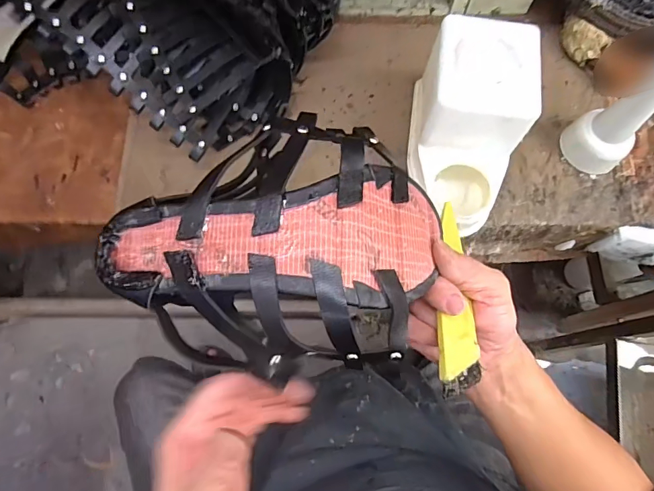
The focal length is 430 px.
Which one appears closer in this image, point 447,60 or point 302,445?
point 447,60

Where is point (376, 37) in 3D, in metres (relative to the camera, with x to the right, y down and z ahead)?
(0.066, -0.273, 0.570)

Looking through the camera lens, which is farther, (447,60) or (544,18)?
(544,18)

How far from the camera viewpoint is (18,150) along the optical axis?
0.51 m

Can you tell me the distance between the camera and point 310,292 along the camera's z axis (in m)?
0.23

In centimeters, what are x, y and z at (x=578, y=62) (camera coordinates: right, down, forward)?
(32.4, -23.5, 55.5)

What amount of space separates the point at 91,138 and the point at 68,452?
2.904ft

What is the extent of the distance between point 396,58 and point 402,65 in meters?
0.01

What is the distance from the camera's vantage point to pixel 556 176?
20.07 inches

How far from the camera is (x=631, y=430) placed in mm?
640

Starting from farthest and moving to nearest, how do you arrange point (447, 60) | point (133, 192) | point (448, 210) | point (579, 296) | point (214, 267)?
point (579, 296) > point (133, 192) > point (447, 60) > point (448, 210) > point (214, 267)

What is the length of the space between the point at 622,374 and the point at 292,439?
1.710ft

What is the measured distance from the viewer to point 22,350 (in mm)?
1093

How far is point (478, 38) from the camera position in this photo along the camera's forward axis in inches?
17.00

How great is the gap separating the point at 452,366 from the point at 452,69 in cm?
29.2

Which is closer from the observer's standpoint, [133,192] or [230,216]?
[230,216]

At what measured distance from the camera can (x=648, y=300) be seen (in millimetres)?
841

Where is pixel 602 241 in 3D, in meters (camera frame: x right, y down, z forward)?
(0.338, -0.004, 0.525)

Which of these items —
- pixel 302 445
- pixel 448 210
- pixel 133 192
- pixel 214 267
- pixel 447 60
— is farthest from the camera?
pixel 302 445

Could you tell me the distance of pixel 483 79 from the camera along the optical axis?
41.0cm

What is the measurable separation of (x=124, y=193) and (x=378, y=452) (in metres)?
0.41

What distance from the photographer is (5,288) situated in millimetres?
1176

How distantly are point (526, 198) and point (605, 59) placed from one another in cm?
27.7
